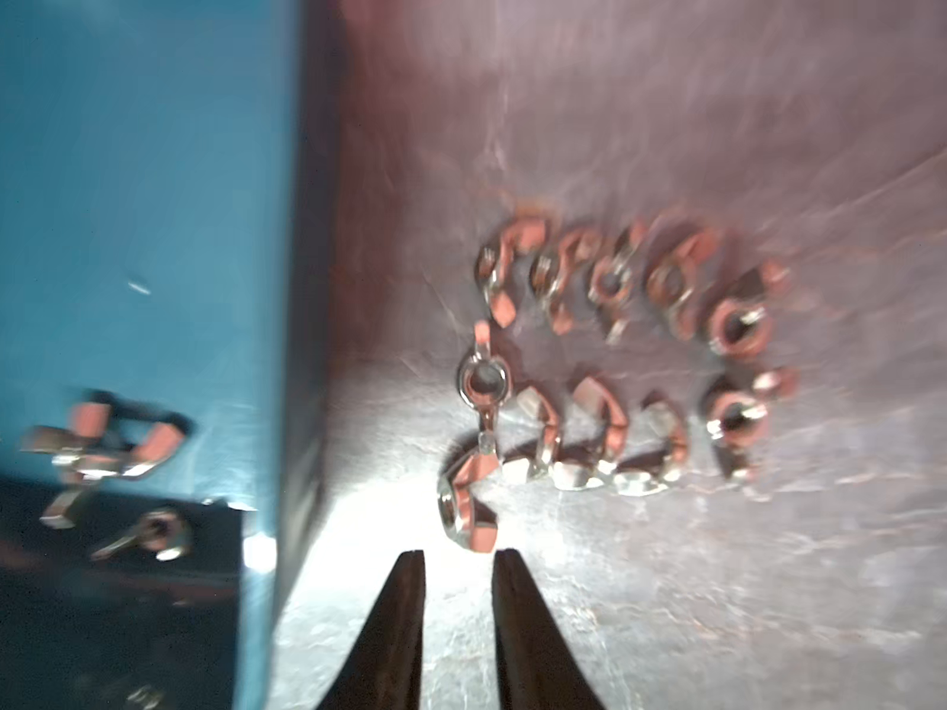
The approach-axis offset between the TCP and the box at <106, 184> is nine centimetres.
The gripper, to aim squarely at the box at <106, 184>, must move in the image up.
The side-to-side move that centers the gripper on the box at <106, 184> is twelve centimetres to the left.
